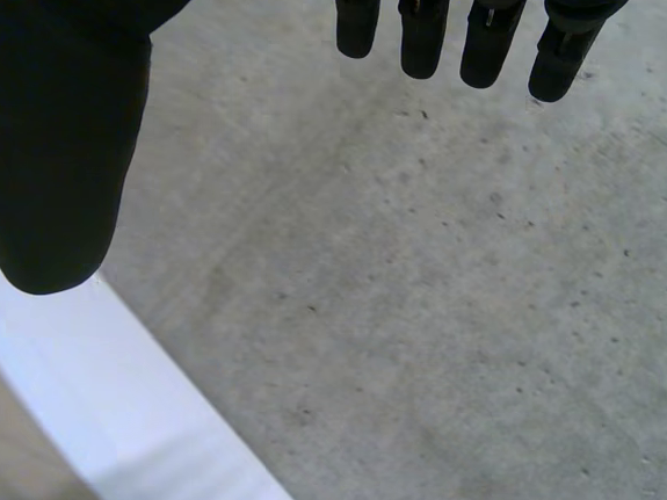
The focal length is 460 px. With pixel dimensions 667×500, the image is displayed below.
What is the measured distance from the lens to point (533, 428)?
476mm

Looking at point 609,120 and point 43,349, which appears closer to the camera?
point 43,349

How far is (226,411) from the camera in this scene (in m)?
0.545

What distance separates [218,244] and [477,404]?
1.160 feet

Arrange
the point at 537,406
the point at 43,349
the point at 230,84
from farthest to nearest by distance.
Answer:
the point at 230,84 > the point at 537,406 > the point at 43,349

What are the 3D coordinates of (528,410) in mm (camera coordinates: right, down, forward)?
(205, 168, 479)

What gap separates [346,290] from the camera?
20.99 inches

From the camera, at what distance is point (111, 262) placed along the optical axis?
600mm

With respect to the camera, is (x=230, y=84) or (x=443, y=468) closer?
(x=443, y=468)

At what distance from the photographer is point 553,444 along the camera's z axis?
47.1 centimetres

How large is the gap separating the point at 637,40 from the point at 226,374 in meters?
0.604

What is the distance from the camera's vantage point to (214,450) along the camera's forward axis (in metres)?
0.477

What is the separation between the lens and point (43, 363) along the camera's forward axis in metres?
0.387

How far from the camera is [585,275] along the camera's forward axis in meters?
0.482

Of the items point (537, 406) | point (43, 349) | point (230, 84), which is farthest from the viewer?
point (230, 84)

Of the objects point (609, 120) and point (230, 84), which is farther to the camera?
point (230, 84)

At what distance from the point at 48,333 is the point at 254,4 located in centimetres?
47.0

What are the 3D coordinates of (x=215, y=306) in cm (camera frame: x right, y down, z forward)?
(-14.5, 7.0, 56.4)

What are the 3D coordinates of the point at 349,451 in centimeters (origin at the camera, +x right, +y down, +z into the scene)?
(1.8, 22.5, 51.2)

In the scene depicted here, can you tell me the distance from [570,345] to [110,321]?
506mm

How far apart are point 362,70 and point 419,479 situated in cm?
47.7

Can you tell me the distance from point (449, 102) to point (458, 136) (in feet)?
0.140

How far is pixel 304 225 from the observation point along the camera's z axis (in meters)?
0.552
